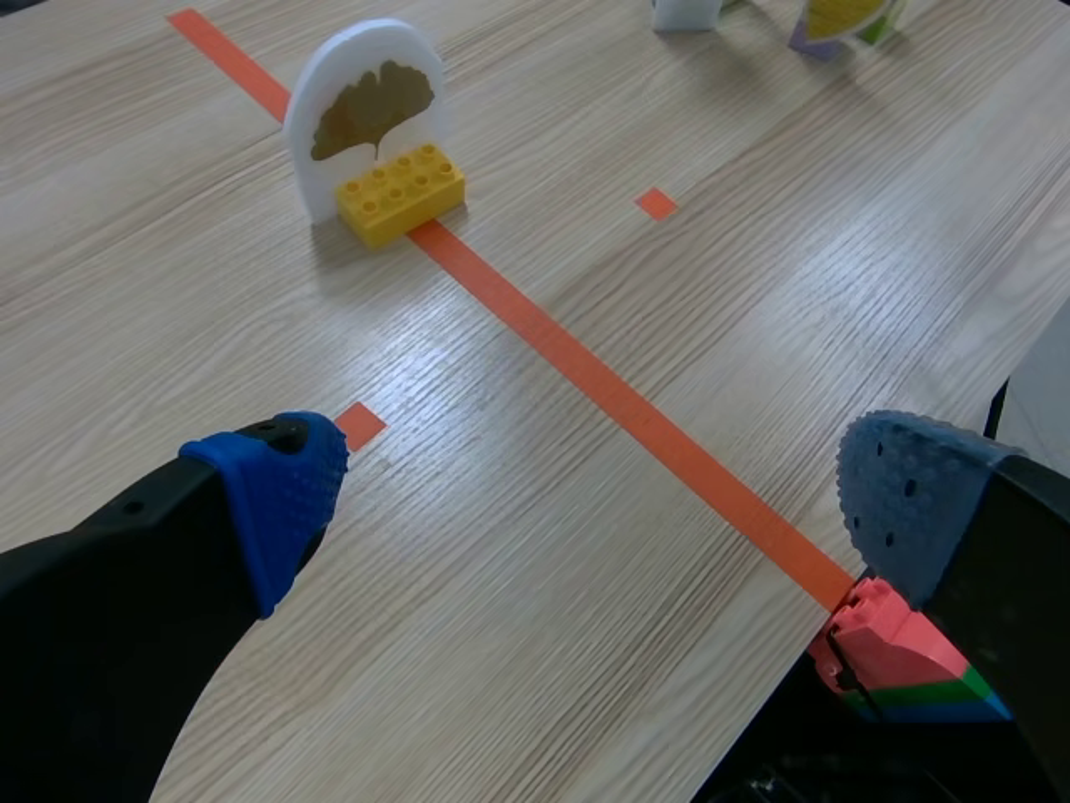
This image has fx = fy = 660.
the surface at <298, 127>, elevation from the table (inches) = 2.6
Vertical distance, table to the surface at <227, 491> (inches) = 7.8
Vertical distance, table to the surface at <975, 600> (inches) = 7.7
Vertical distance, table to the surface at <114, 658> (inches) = 8.1
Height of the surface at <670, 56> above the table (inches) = 0.0
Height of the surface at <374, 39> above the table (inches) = 3.8
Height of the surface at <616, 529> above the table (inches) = 0.0
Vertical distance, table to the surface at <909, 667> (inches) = 1.3
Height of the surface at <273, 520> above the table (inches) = 7.5
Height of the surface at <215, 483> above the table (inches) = 7.9
